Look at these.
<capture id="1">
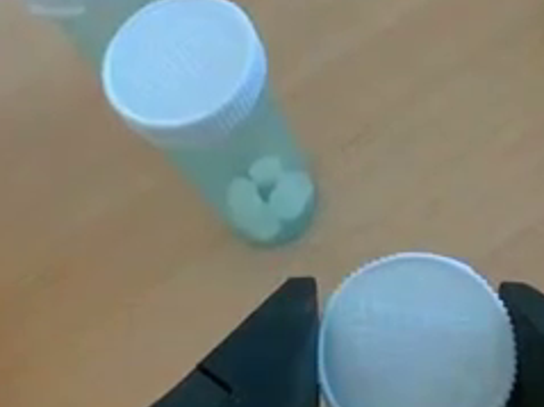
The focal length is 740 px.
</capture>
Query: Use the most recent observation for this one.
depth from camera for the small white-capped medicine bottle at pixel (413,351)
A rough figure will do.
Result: About 10 cm.
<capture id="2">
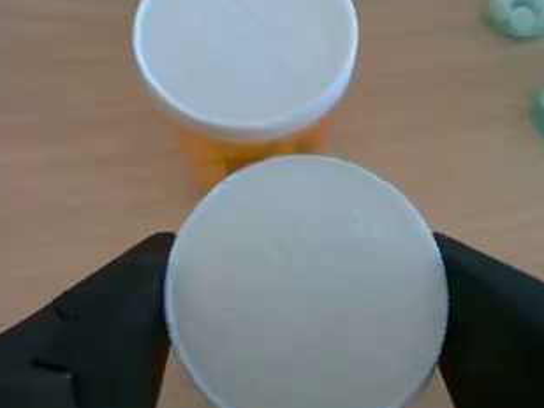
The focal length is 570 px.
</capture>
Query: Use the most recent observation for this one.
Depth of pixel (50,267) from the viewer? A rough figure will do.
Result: About 17 cm.
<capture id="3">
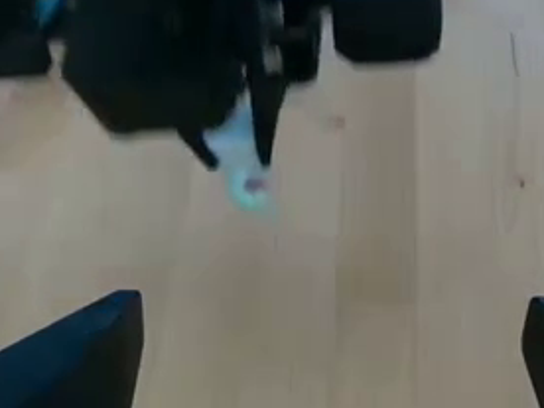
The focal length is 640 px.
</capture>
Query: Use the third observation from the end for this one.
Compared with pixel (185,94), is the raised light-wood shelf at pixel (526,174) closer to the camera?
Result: No.
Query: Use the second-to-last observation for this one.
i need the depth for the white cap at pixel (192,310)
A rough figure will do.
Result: About 9 cm.
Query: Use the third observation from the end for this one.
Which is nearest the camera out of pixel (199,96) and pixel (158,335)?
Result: Pixel (199,96).
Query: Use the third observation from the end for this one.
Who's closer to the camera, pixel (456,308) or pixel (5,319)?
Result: Pixel (456,308).
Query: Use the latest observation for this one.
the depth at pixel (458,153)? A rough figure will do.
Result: About 41 cm.
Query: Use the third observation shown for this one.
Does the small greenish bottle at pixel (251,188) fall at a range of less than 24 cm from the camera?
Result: No.
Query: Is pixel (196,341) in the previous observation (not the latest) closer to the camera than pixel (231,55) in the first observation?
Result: Yes.
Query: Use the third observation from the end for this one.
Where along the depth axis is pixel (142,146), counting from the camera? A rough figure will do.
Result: About 19 cm.
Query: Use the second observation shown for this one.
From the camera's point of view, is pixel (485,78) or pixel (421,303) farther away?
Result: Pixel (485,78).
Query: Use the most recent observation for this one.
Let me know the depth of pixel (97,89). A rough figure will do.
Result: About 20 cm.
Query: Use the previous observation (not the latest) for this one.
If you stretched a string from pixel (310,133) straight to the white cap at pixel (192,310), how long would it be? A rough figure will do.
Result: About 5 cm.
